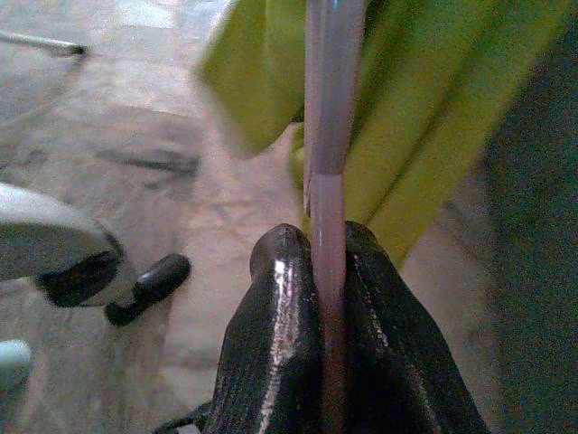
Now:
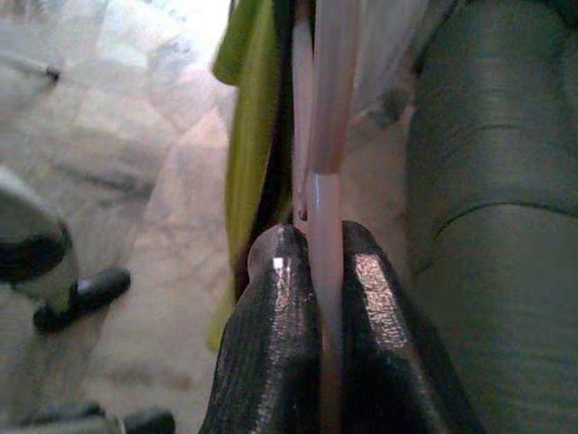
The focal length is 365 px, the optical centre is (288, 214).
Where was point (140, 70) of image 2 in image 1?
[166, 29]
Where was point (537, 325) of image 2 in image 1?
out of view
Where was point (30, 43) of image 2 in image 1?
[51, 18]
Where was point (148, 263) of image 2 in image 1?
[205, 246]
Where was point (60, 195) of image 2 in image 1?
[107, 183]
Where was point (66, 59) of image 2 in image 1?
[89, 29]
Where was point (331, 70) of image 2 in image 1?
moved
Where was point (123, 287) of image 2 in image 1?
[183, 274]
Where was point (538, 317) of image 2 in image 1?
out of view
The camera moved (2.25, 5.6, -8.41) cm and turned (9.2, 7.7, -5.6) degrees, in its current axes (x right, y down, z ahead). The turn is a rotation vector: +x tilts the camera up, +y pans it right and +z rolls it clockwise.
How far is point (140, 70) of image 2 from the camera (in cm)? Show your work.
Match in image 1: (166, 29)
Lens distortion: small
Without the rotation = (166, 29) rotated by (-9.2, -7.7, 5.6) degrees = (135, 78)
Disparity in y = 78 - 70 = 8 px, too small to triangulate
Depth ≈ 108.4 cm
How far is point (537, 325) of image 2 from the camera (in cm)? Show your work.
Match in image 1: out of view, so can't triangulate
Depth ≈ 42.5 cm
